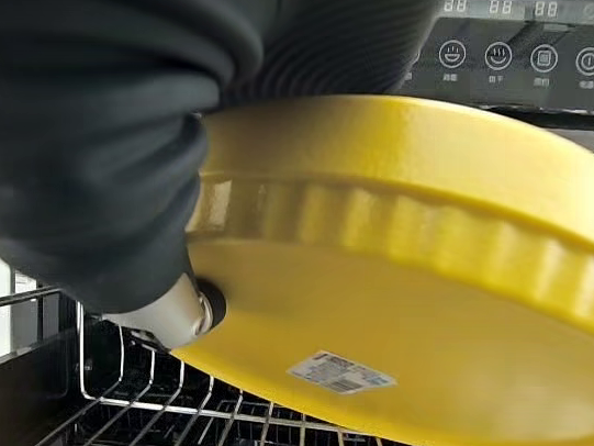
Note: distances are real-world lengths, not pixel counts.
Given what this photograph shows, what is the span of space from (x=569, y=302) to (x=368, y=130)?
0.188 feet

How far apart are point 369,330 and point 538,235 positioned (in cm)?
6.0

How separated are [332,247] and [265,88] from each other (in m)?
0.041

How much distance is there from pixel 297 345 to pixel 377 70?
110 millimetres

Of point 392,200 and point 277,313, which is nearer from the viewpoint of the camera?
point 392,200

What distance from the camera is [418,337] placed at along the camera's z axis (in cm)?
11.6

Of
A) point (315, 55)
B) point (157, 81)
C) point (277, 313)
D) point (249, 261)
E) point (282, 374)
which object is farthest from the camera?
point (282, 374)

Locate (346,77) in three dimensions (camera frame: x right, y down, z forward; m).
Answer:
(0.011, -0.033, 0.083)

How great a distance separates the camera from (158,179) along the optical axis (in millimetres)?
60

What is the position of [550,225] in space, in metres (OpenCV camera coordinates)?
(0.053, 0.001, 0.076)

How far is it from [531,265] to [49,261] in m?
0.096

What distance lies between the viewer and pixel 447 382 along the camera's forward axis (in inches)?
5.61

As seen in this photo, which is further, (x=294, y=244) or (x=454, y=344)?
(x=454, y=344)

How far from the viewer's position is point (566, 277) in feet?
0.253

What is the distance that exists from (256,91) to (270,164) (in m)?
0.018

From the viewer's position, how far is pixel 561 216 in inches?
3.02

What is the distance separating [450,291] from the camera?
84mm

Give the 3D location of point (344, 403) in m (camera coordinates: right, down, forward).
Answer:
(0.026, 0.102, 0.190)

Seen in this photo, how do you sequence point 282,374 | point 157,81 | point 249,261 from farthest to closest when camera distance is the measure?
1. point 282,374
2. point 249,261
3. point 157,81

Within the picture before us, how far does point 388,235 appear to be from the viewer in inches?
2.99

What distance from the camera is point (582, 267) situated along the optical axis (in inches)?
3.05

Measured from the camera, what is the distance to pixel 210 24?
0.051 m

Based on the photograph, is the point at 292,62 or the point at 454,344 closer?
the point at 292,62
